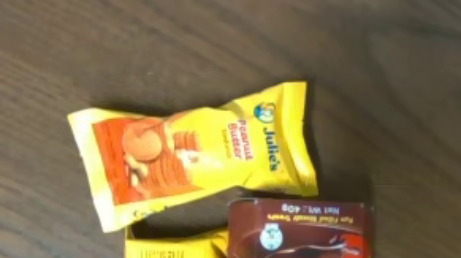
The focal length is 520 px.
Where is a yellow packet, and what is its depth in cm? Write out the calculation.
Pixel: (165, 160)
Edge pixels: (86, 171), (305, 142)
Span in the image = √((305 − 86)² + (171 − 142)²) = 221 px
Physical span ≈ 11.8 cm
Depth = focal length × physical span / span in the image = 520 × 11.8 / 221 = 27.8 cm
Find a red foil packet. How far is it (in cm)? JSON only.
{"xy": [298, 255], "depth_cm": 26.2}
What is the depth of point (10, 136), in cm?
28.3
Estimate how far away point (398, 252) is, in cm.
31.4
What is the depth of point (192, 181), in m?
0.269
